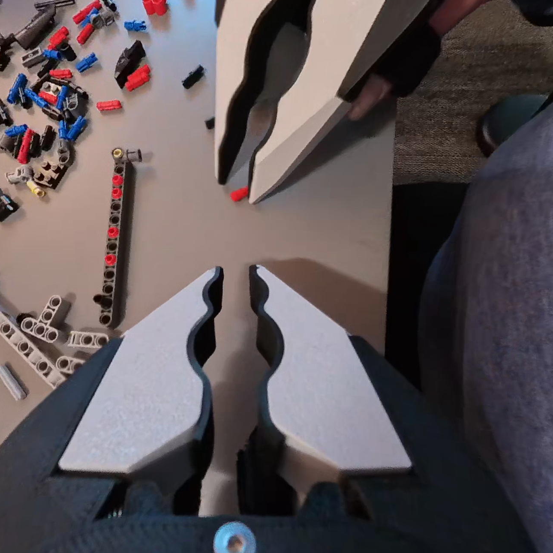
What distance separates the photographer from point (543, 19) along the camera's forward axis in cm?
22.3

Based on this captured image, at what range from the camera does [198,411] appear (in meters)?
0.070

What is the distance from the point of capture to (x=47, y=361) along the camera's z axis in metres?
0.155

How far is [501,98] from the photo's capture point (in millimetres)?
1092

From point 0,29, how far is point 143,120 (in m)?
0.163

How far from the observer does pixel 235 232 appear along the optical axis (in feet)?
0.604

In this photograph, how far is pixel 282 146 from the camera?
159 mm

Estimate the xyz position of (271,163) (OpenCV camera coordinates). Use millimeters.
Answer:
(-4, -52, 166)

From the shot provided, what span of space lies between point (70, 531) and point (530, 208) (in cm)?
15.7

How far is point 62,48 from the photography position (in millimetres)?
234

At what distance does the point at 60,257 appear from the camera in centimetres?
18.4

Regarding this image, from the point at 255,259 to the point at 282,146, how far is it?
0.176 ft

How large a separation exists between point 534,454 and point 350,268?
0.096 m

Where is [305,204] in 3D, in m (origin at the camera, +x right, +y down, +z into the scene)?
(0.013, -0.037, 0.187)

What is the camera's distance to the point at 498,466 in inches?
4.77

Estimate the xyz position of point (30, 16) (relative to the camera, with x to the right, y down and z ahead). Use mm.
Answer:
(-190, -197, 260)
